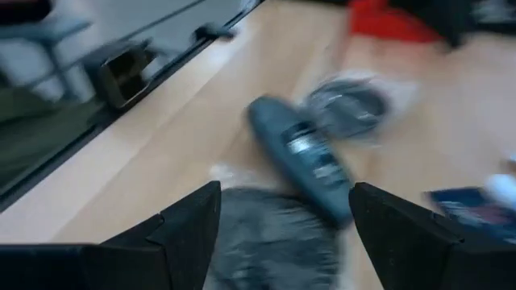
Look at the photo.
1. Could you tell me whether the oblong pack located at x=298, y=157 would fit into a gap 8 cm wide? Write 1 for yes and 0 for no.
1
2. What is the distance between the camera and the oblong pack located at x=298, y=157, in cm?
Its depth is about 17.1 cm.
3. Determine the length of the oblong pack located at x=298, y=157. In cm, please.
Roughly 11.0 cm at its longest.
